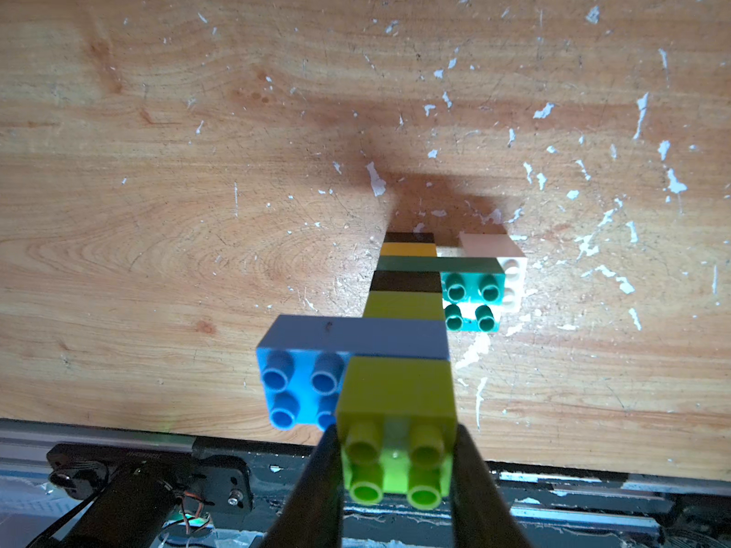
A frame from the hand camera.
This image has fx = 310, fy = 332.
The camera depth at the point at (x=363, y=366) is 8 cm.
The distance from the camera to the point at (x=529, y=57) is 15 cm.
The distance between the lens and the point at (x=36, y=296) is 26 cm.
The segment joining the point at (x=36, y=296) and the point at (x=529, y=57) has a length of 38 cm.
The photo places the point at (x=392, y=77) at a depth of 16 cm.
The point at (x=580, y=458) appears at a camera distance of 26 cm.
